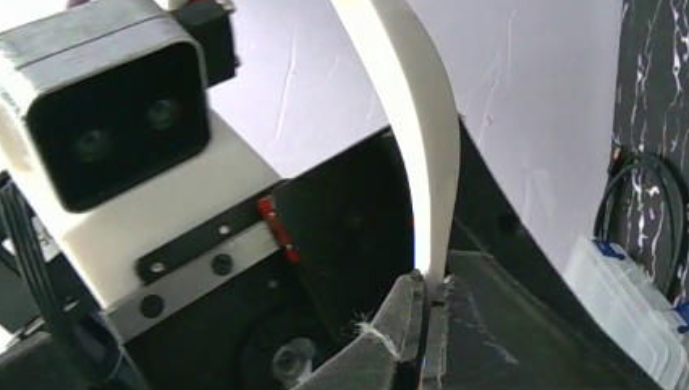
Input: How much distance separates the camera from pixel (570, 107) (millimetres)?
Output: approximately 690 millimetres
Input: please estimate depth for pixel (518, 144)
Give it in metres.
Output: approximately 0.688 metres
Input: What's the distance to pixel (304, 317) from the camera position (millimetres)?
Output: approximately 204 millimetres
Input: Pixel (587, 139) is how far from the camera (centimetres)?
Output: approximately 69.1 centimetres
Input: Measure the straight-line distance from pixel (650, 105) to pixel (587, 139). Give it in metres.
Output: approximately 0.097 metres
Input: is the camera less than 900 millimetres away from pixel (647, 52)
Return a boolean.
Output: true
